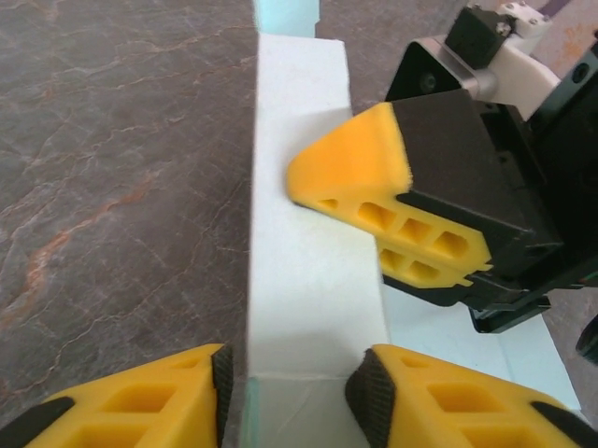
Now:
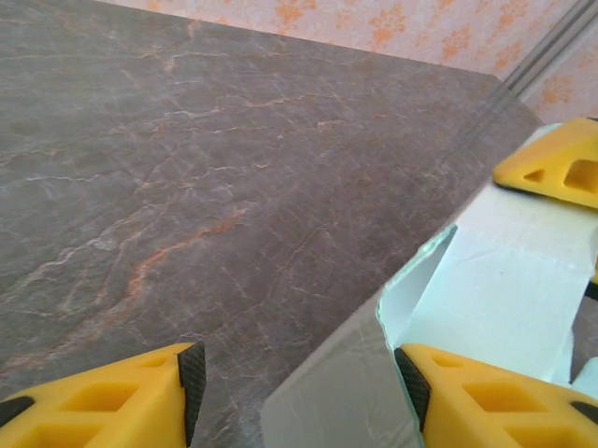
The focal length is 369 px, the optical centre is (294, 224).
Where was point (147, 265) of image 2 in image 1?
[47, 252]
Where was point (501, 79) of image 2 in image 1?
out of view
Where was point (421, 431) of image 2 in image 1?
on the gripper
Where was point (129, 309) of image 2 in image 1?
[31, 303]
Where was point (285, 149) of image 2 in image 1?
[203, 96]
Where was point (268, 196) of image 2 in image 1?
[186, 152]
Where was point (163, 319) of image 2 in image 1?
[72, 307]
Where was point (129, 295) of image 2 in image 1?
[29, 288]
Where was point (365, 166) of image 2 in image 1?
hidden
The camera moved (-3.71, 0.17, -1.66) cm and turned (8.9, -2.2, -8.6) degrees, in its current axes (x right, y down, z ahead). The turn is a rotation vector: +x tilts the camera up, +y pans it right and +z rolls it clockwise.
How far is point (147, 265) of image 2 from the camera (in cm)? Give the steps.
Same point in image 1: (47, 252)
Lens distortion: small
Corrected for the turn = (47, 252) rotated by (-8.9, 2.2, 8.6) degrees = (58, 273)
Shift in x = 58 − 147 = -89 px
Pixels from centre = 58 − 294 = -236 px
Depth = (focal length × move right − pixels from centre × move ahead) / shift = (369 × (-3.71) − (-236) × (-1.66)) / (-89) = (-1368.99 − 391.76) / (-89) = -1760.75 / (-89) = 19.8 cm
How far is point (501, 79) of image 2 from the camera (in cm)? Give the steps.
Same point in image 1: out of view, so can't triangulate
Depth ≈ 66.9 cm
